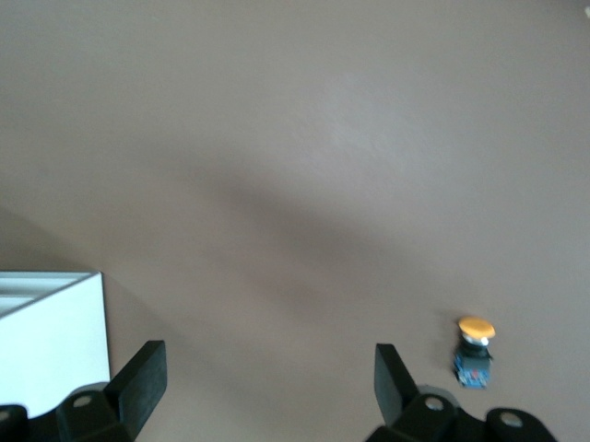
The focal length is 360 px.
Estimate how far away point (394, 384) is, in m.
0.118
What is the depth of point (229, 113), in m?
0.439
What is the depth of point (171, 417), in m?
0.518
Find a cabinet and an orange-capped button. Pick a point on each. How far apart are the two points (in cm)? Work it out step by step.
Cabinet: pixel (55, 337), depth: about 40.4 cm
Orange-capped button: pixel (475, 351), depth: about 43.4 cm
Gap in the image plane: about 49.5 cm
Depth gap = 43.4 - 40.4 = 3.0 cm
Distance = sqrt(gap in the image plane^2 + depth gap^2) = sqrt(49.5^2 + 3.0^2) = 49.6 cm
